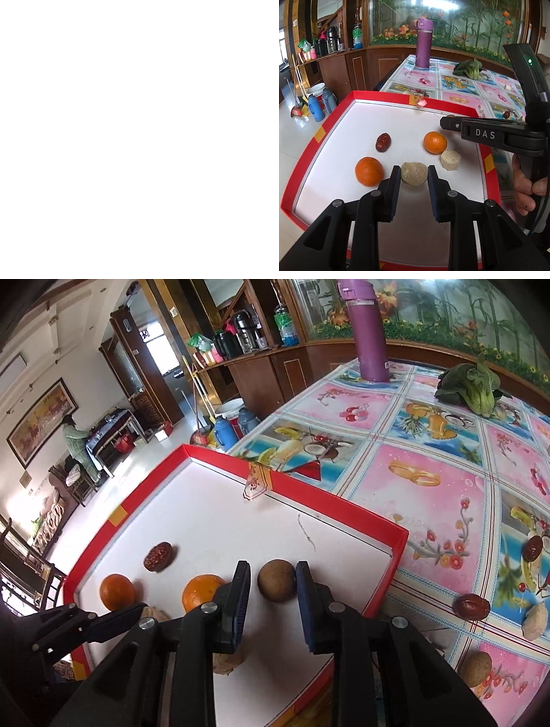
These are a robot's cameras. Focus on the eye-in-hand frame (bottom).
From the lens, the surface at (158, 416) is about 302 cm away.
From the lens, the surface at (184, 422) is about 295 cm away.
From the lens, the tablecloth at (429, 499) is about 14 cm away.
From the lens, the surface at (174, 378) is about 334 cm away.
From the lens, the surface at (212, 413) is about 189 cm away.
